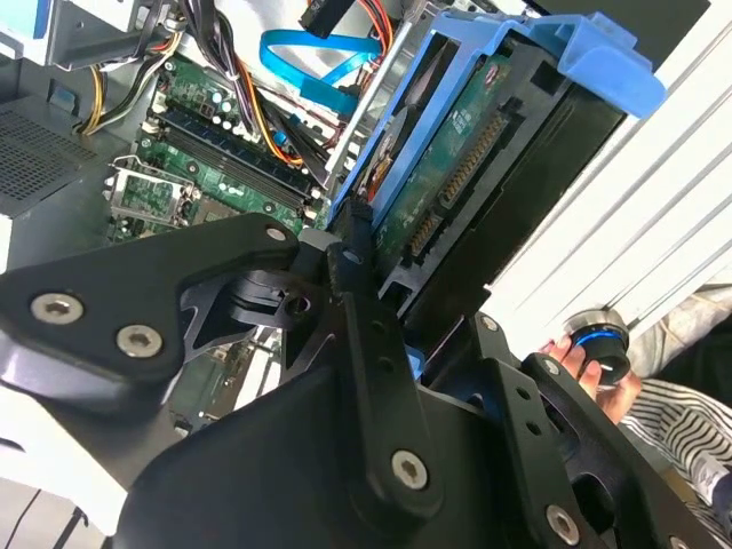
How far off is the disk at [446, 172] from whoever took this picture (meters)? 0.115m
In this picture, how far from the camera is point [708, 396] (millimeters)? 680mm
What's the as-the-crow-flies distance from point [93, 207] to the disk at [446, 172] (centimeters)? 37.6cm
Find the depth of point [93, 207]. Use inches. 15.3in
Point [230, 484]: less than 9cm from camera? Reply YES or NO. YES
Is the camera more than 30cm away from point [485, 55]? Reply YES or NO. NO
